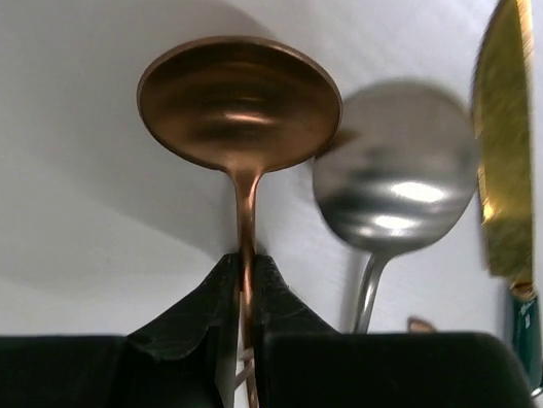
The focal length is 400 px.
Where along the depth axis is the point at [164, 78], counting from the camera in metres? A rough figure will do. 0.10
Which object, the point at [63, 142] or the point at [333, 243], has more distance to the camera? point at [333, 243]
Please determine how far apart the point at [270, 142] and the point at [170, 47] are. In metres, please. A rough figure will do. 0.04
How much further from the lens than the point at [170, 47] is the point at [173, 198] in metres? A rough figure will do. 0.03
